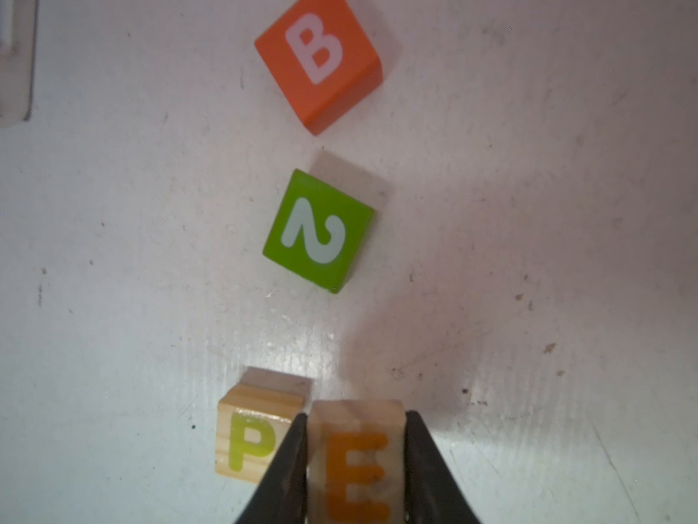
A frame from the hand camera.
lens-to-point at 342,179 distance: 11.1 cm
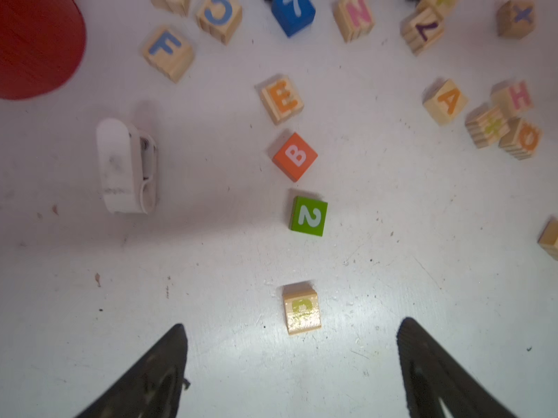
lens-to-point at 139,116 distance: 20.6 cm
